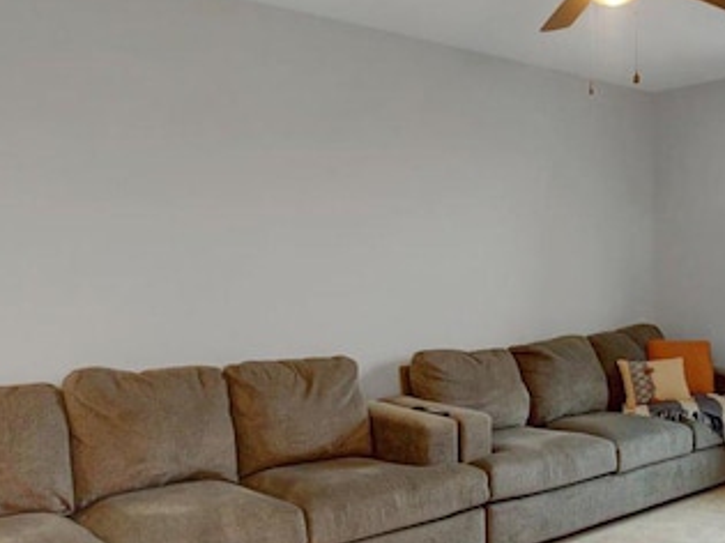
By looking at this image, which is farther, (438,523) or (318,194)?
(318,194)

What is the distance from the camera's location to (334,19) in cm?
416

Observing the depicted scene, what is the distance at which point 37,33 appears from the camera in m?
3.44

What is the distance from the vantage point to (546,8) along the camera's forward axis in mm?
3832

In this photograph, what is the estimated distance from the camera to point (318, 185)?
4.13 m

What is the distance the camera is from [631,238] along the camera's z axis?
5516 millimetres

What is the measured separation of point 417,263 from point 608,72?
1897 mm

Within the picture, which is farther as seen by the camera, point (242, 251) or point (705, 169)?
point (705, 169)

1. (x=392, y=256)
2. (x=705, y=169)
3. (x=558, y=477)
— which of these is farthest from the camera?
(x=705, y=169)

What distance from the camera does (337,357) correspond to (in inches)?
158

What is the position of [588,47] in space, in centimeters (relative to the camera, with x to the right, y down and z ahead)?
(128, -128, 448)

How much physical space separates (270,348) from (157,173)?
0.96 metres

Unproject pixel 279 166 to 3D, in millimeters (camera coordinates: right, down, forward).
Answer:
(-385, -507, 4017)

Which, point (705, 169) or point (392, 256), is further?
point (705, 169)

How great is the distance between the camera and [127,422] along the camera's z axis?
3.30 meters

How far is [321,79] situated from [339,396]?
62.3 inches

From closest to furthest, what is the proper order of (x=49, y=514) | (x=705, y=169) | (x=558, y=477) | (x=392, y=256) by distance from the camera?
(x=49, y=514) → (x=558, y=477) → (x=392, y=256) → (x=705, y=169)

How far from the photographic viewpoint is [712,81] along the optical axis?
17.1 ft

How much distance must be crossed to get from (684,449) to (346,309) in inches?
78.9

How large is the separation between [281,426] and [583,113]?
2.99 metres

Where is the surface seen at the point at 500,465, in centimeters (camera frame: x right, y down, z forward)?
(61, 86, 355)

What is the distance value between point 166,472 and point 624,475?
220 cm

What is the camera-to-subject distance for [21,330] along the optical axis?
11.2 feet
